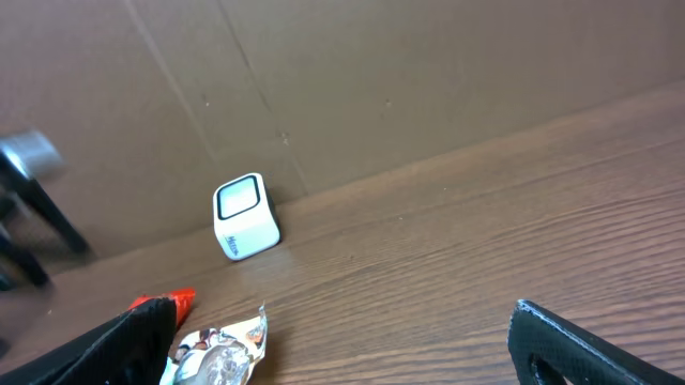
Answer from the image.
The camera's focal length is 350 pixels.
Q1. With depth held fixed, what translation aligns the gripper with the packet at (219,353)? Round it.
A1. Left 11 centimeters and down 21 centimeters

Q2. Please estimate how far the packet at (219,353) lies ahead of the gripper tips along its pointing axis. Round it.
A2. 16 centimeters

